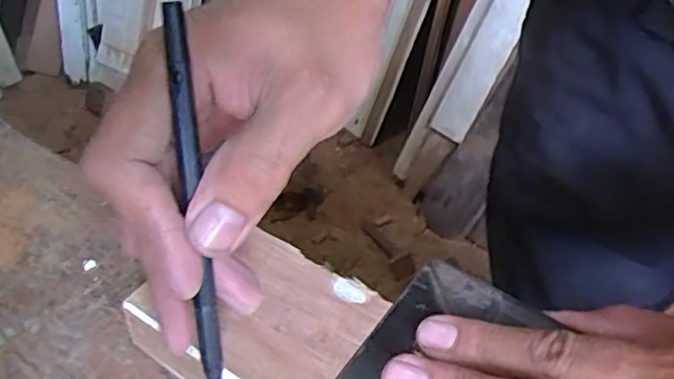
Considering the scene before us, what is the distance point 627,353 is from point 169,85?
0.563 ft

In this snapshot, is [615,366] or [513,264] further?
[513,264]

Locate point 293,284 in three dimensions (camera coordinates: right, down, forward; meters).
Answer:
(-0.020, 0.042, 0.284)

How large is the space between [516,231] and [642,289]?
100mm

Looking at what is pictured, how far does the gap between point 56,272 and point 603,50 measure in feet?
1.260

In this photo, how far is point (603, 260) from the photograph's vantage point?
52.6cm

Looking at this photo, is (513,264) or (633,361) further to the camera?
(513,264)

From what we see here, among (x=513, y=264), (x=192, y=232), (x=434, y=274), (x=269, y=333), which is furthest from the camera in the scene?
(x=513, y=264)

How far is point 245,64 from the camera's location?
0.693 feet

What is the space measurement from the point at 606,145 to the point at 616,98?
36 millimetres

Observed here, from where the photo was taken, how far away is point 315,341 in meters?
0.264

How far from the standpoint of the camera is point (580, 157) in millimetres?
492

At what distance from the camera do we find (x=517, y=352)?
0.243 meters

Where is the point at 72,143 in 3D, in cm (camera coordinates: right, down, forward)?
(-78.1, -13.6, 180.3)

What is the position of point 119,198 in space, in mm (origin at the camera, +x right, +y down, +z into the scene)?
(-68, 3, 193)

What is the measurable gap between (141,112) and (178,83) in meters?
0.015

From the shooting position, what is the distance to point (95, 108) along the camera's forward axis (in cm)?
199.3

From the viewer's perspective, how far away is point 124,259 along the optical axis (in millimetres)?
377

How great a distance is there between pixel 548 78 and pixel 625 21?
7.3 centimetres

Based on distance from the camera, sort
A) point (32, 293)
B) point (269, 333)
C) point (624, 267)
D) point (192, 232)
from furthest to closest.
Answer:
point (624, 267)
point (32, 293)
point (269, 333)
point (192, 232)

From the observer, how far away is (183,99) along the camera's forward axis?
7.80 inches

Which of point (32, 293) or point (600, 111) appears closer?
point (32, 293)

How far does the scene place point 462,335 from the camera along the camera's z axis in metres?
0.257
